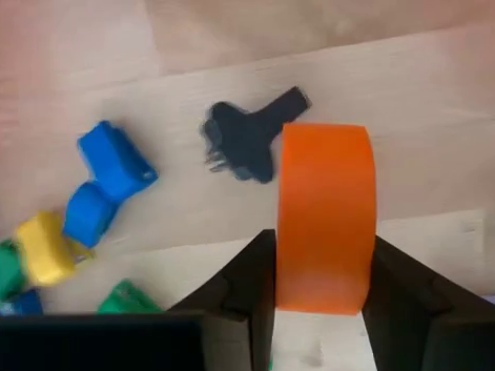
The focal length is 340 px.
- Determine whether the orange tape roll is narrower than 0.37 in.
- nope
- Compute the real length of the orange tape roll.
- 2.0 in
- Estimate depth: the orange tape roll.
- 3.2 in
